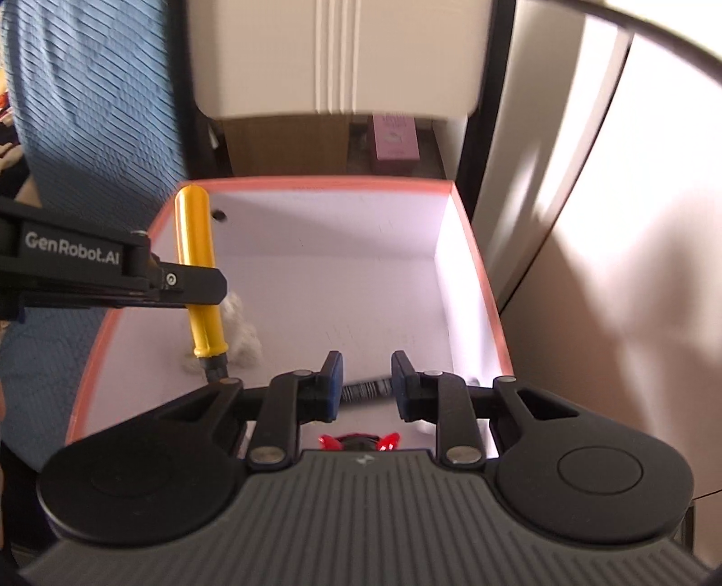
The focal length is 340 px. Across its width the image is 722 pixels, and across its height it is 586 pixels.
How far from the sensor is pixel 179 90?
0.796 ft

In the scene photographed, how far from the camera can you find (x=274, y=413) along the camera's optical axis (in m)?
0.072

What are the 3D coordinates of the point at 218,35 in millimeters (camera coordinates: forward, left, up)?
(209, 131, 221)

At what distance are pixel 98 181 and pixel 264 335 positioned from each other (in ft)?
1.110

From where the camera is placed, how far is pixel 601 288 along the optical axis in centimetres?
28.0

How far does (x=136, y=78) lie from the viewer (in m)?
0.230

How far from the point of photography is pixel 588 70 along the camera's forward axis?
0.244 m

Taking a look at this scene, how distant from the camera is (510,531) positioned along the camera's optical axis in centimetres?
3.7

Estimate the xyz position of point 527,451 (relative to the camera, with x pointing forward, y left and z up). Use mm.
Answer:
(54, -31, -33)

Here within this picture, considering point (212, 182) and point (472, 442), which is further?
point (212, 182)

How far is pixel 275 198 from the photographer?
310 mm

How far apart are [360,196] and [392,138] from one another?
2.585ft

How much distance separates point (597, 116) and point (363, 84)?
24.5 cm

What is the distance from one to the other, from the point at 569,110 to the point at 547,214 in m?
0.136

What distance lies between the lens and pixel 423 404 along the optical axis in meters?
0.093

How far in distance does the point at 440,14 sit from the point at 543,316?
1.207 ft

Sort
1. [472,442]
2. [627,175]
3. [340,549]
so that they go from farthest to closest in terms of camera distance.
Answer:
[627,175] > [472,442] > [340,549]

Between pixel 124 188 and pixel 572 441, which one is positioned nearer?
pixel 572 441

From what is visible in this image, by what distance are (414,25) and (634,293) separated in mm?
301

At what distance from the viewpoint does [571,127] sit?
0.974 ft

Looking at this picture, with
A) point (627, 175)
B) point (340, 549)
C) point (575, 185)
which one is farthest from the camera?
point (575, 185)

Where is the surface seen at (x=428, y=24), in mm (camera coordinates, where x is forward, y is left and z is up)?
(206, -49, 213)

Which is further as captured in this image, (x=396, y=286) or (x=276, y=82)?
(x=396, y=286)
